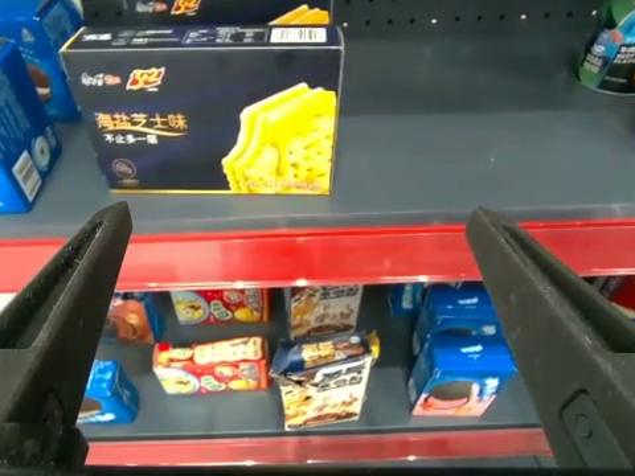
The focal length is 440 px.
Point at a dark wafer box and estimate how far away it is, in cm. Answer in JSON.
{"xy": [205, 109], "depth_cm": 24.0}
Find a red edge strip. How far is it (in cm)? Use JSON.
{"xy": [278, 254], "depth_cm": 27.0}
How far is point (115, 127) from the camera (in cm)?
25.4
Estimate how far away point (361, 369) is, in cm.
46.8
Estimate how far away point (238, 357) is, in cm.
52.5
